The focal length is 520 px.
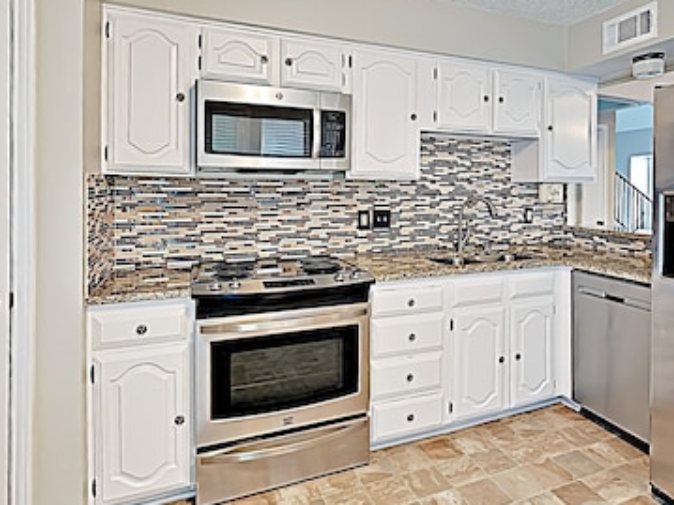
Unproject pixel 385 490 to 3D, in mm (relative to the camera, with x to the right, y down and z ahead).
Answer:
(235, 1041, 2425)

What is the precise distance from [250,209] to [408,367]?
1.23 metres

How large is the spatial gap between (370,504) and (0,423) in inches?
56.1

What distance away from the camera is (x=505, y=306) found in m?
2.94

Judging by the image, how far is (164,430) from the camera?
2345mm

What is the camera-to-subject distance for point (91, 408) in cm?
223

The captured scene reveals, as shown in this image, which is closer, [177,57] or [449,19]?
[177,57]

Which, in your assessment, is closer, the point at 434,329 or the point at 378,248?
the point at 434,329

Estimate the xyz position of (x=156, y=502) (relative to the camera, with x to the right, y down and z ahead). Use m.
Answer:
(-0.74, 1.03, 2.42)

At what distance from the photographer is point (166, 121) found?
249 centimetres

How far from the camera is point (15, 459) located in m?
2.02

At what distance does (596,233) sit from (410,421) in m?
1.89

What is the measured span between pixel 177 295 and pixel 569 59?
283 cm

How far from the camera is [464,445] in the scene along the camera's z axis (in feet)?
9.15

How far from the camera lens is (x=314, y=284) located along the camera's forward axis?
96.5 inches

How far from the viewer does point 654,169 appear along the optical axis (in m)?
2.06

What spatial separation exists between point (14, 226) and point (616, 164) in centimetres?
347

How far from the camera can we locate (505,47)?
3091 mm

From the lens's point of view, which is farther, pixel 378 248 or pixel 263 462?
pixel 378 248

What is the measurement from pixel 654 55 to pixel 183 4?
8.62 ft

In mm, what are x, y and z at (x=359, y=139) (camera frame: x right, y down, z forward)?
(136, -629, 2818)
